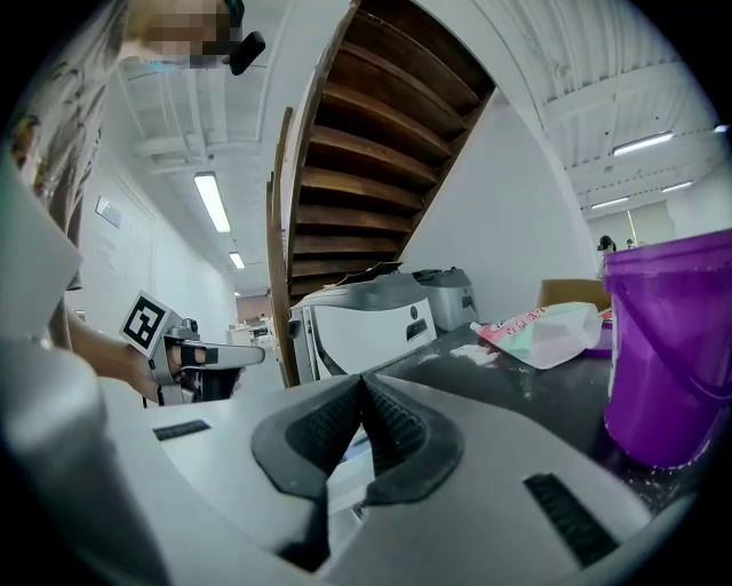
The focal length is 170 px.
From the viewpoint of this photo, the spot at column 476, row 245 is 1.209 metres away.
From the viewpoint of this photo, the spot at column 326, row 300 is 0.634 metres away.
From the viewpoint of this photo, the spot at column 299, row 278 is 1.687 metres away.
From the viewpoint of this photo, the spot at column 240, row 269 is 3.962 metres away.
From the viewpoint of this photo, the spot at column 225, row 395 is 0.173 metres away.
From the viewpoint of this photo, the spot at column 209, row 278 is 2.744 metres away.
